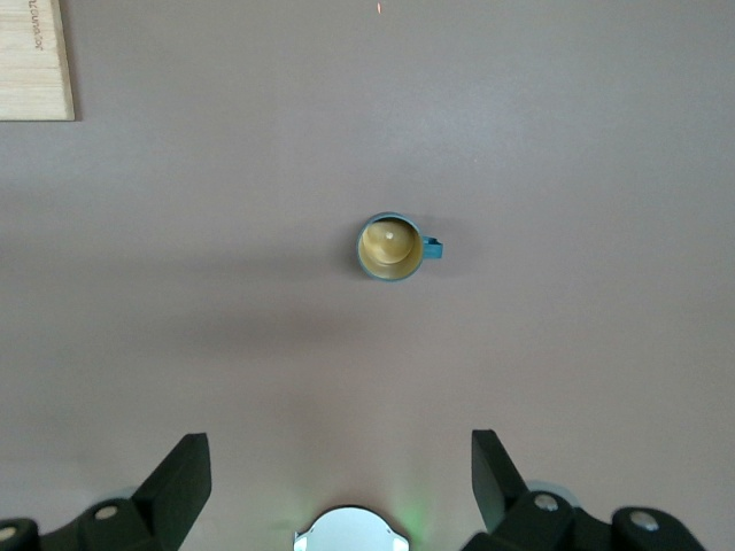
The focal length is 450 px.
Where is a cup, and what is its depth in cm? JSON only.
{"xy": [394, 247], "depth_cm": 62.7}
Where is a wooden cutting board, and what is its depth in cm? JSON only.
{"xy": [35, 69], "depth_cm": 57.4}
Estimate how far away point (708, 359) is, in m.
0.649
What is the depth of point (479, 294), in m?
0.641
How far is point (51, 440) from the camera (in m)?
0.720
